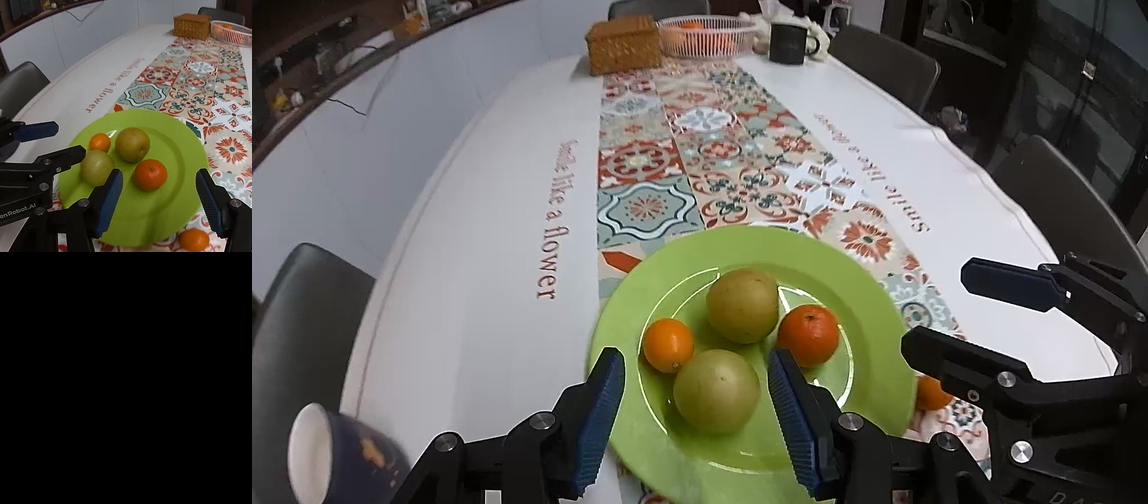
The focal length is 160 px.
farther from camera (the wicker box at 191,26 vs the green plate at 183,157) = the wicker box
the point at 63,75 behind the point at 141,80 (depth) = 4.5 inches
more distant of the point at 124,150 / the point at 152,222 = the point at 124,150
the point at 96,29 camera depth = 45.4 inches
the point at 223,169 z-depth = 7.8 inches
distance camera to the point at 112,138 = 10.6 inches
